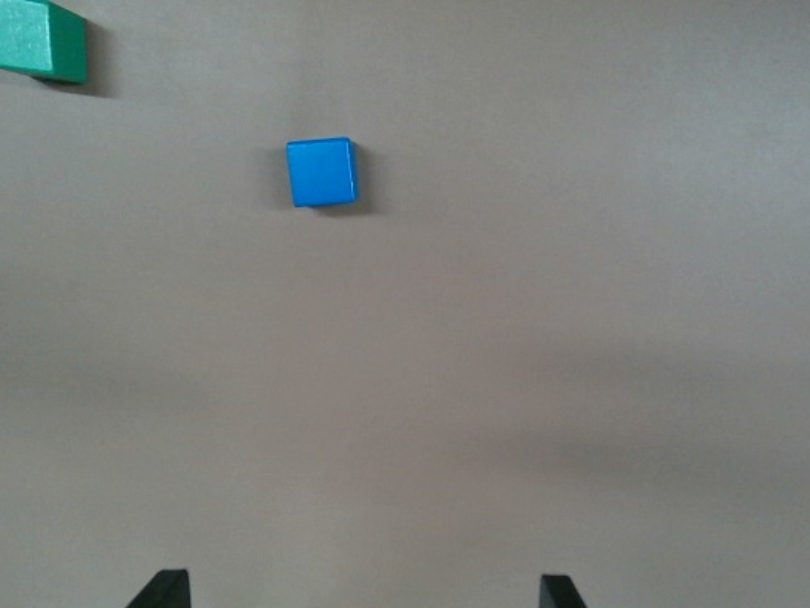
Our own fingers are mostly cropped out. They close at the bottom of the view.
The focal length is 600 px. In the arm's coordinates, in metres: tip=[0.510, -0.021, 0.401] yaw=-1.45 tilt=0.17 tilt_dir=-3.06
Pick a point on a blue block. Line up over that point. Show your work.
Blue block: pixel (322, 165)
Spot straight below the gripper: (396, 310)
Gap right in the picture ~ -0.055 m
Gap up in the picture ~ 0.126 m
Picture right, in the arm's axes = (cos(yaw), sin(yaw)) = (cos(-1.45), sin(-1.45)) = (0.121, -0.993)
Picture up, in the arm's axes = (-sin(yaw), cos(yaw)) = (0.993, 0.121)
Move = gap right * picture right + gap up * picture up = -0.055 * (0.121, -0.993) + 0.126 * (0.993, 0.121) = (0.118, 0.070) m
New position = tip + move = (0.510, -0.021) + (0.118, 0.070) = (0.628, 0.049) m
Distance to move = sqrt(0.118**2 + 0.070**2) = 0.137 m
Lined up before moving (within 0.02 m)? 0.137 >= 0.02, so no
